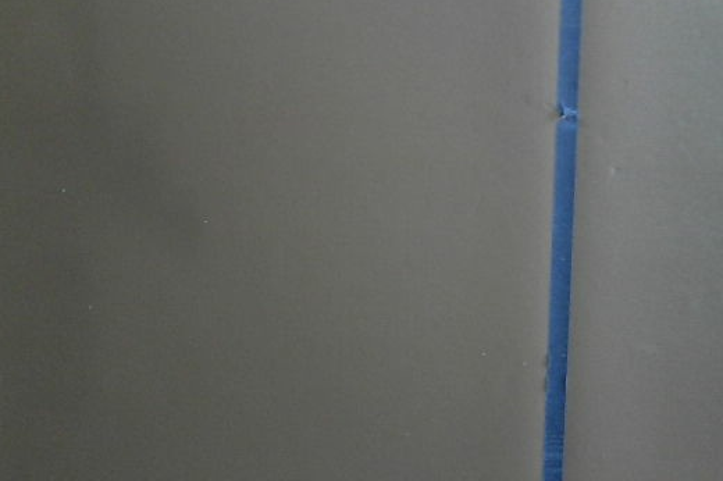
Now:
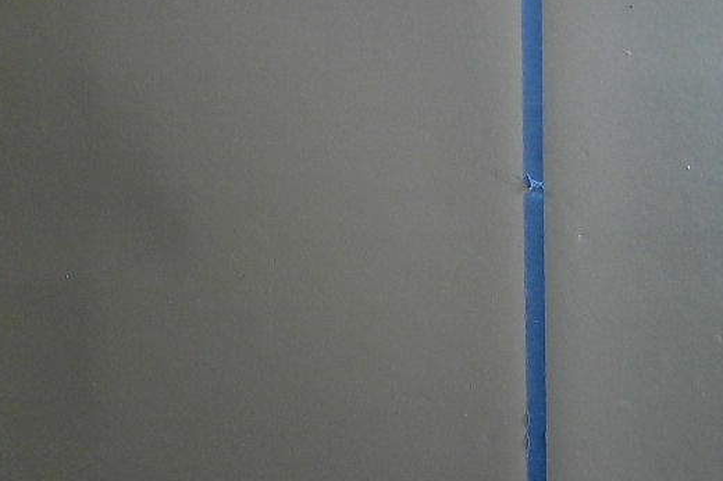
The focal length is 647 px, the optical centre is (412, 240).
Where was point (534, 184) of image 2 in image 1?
[567, 112]
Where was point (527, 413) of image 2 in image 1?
[548, 354]
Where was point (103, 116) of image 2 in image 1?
[108, 18]
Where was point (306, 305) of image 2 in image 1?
[320, 231]
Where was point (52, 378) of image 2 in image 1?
[45, 299]
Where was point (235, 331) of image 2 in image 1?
[243, 256]
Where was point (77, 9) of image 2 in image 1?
out of view
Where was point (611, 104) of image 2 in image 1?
[653, 31]
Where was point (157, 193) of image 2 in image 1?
[165, 105]
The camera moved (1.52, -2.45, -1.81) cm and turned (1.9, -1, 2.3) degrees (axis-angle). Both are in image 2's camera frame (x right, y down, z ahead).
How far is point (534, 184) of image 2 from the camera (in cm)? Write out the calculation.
Same point in image 1: (567, 112)
Lens distortion: small
Without the rotation = (567, 112) rotated by (-1.9, 1, -2.3) degrees = (573, 127)
Shift in y = 127 - 184 = -57 px
Pixels from centre = 127 - 240 = -113 px
Depth = (focal length × move down - pixels from centre × move ahead) / shift = (647 × (-2.45) - (-113) × (-1.81)) / (-57) = (-1585.15 - 204.53) / (-57) = -1789.68 / (-57) = 31.4 cm
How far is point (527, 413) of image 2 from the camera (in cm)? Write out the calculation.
Same point in image 1: (548, 354)
Lens distortion: small
Without the rotation = (548, 354) rotated by (-1.9, 1, -2.3) degrees = (566, 371)
Shift in y = 371 - 413 = -42 px
Pixels from centre = 371 - 240 = 131 px
Depth = (focal length × move down - pixels from centre × move ahead) / shift = (647 × (-2.45) - 131 × (-1.81)) / (-42) = (-1585.15 - (-237.11)) / (-42) = -1348.04 / (-42) = 32.1 cm
